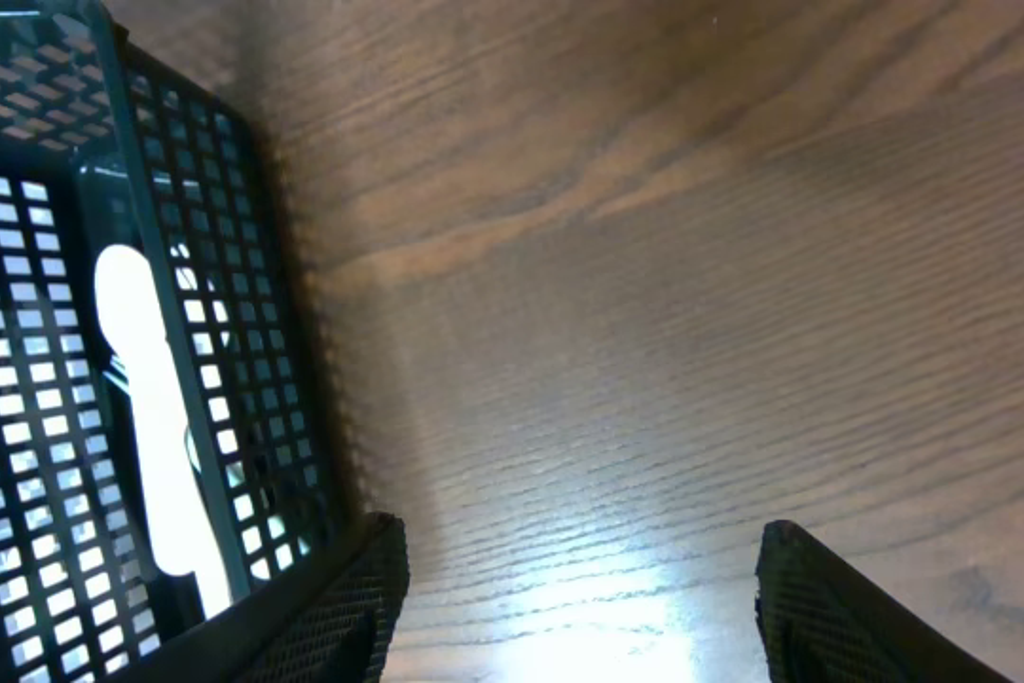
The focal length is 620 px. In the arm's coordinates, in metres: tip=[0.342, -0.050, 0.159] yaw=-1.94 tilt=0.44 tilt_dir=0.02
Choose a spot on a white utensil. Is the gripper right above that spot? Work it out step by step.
White utensil: pixel (148, 418)
Going straight down, the gripper lands at: (650, 412)
Offset right in the image ~ -0.236 m
Offset up in the image ~ -0.009 m
Image right, in the arm's axes = (cos(yaw), sin(yaw)) = (cos(-1.94), sin(-1.94)) = (-0.361, -0.933)
Image up, in the arm's axes = (-sin(yaw), cos(yaw)) = (0.933, -0.361)
Move = offset right * image right + offset up * image up = -0.236 * (-0.361, -0.933) + (-0.009) * (0.933, -0.361) = (0.077, 0.223) m
New position = tip + move = (0.342, -0.050) + (0.077, 0.223) = (0.419, 0.173) m
Distance to move = sqrt(0.077**2 + 0.223**2) = 0.236 m
Lined up (within 0.02 m)? 0.236 >= 0.02, so no
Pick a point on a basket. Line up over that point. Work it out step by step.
Basket: pixel (262, 266)
Going straight down, the gripper lands at: (650, 412)
Offset right in the image ~ -0.168 m
Offset up in the image ~ 0.062 m
Image right, in the arm's axes = (cos(yaw), sin(yaw)) = (cos(-1.94), sin(-1.94)) = (-0.361, -0.933)
Image up, in the arm's axes = (-sin(yaw), cos(yaw)) = (0.933, -0.361)
Move = offset right * image right + offset up * image up = -0.168 * (-0.361, -0.933) + 0.062 * (0.933, -0.361) = (0.118, 0.134) m
New position = tip + move = (0.342, -0.050) + (0.118, 0.134) = (0.460, 0.084) m
Distance to move = sqrt(0.118**2 + 0.134**2) = 0.179 m
Already lined up (within 0.02 m)? 0.179 >= 0.02, so no
